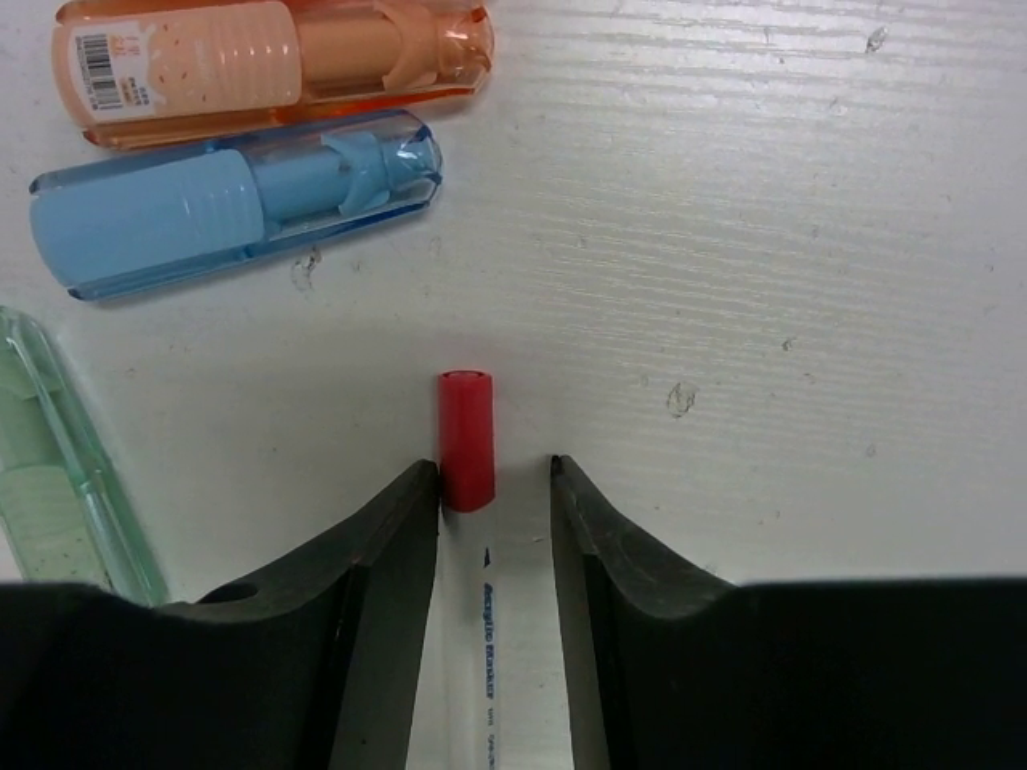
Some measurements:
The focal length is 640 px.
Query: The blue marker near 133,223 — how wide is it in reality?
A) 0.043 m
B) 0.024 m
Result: B)
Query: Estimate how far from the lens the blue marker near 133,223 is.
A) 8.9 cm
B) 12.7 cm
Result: B)
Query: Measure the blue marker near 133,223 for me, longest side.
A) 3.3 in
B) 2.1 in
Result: A)
